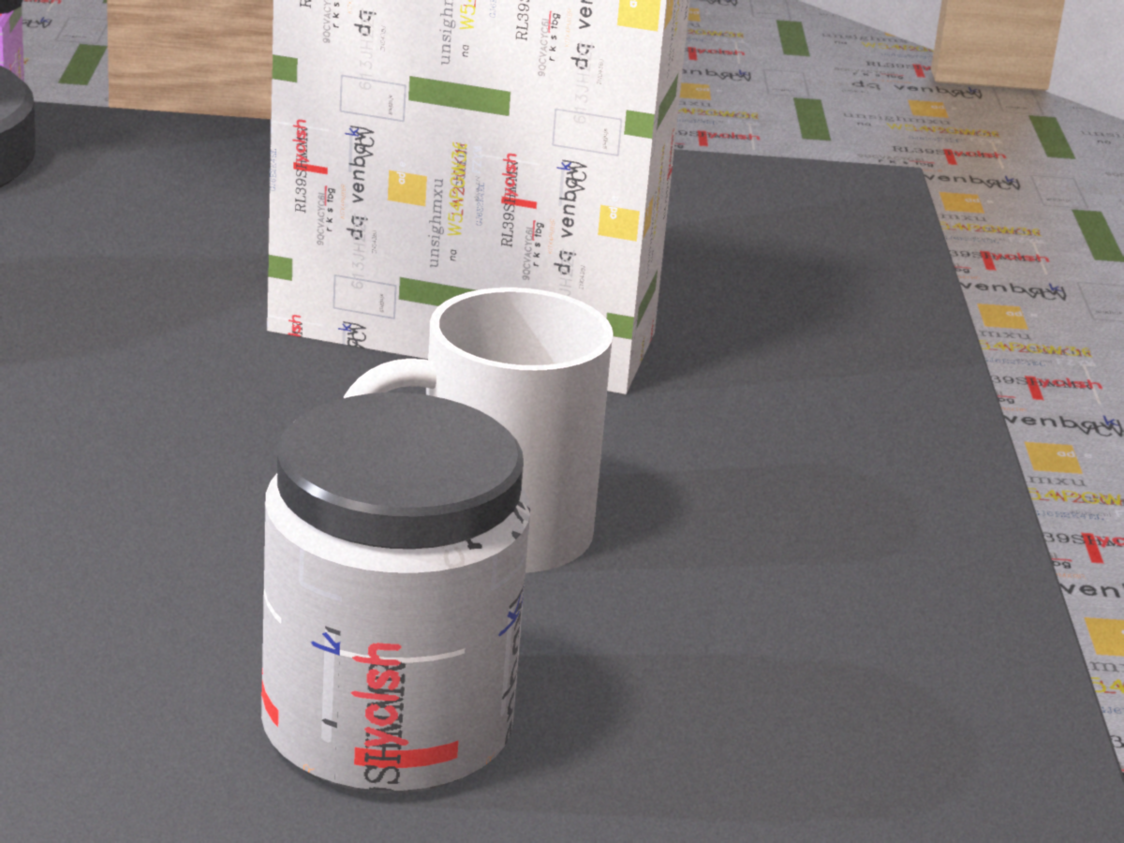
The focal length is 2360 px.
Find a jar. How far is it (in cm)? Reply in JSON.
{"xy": [393, 591], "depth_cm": 72.0}
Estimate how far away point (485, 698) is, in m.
0.757
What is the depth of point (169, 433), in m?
0.962
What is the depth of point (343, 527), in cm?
71.7
